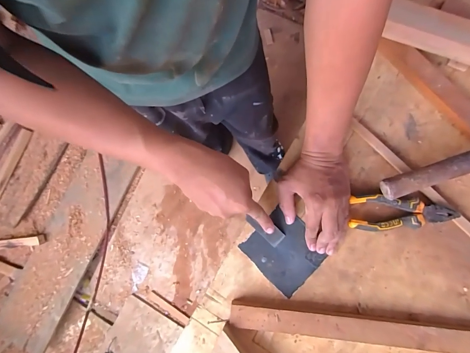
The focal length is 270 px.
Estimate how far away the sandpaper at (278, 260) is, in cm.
43.0
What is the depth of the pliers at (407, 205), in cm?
41.8
